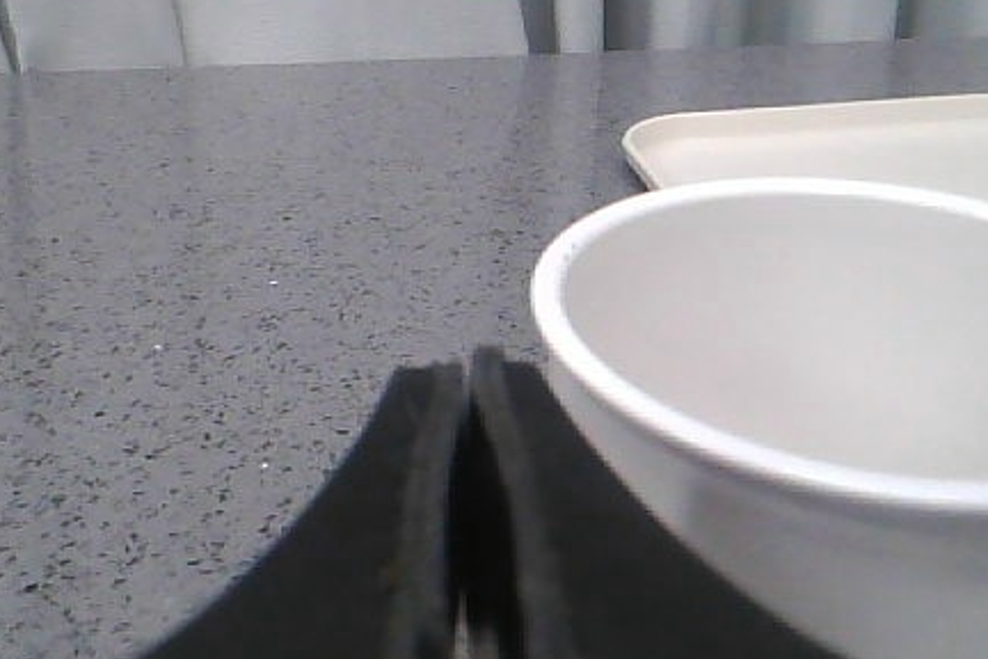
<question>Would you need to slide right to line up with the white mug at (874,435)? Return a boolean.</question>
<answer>True</answer>
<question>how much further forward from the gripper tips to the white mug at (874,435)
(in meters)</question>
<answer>That'd be 0.077m.</answer>
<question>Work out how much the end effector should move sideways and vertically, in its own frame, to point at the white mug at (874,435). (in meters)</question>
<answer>Move 0.075m to the right and 0.042m down.</answer>
